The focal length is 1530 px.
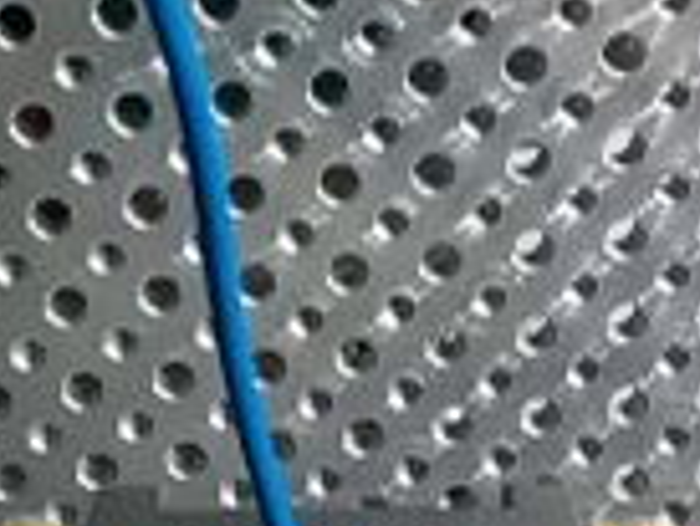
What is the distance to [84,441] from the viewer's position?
1.095ft

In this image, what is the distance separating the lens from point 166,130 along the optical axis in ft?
1.01

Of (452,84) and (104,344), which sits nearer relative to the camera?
(452,84)

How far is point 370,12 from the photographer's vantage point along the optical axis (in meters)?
0.30

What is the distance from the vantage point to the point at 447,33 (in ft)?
0.99

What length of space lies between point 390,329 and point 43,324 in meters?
0.07

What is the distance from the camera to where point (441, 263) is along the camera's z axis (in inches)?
12.71

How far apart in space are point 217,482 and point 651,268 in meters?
0.11

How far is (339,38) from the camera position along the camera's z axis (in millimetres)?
301

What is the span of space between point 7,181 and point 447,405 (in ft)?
0.34

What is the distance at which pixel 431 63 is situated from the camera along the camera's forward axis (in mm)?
308

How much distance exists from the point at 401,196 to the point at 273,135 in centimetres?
2.9

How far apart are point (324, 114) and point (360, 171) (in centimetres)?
1.4

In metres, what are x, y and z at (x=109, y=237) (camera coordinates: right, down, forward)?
(-0.050, -0.005, 0.318)

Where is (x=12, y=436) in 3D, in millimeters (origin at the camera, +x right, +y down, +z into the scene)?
(-73, 38, 331)

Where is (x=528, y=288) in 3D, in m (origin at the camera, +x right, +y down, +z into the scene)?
(0.037, 0.005, 0.321)

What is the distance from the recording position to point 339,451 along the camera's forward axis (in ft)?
1.09

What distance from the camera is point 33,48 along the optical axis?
0.30 metres
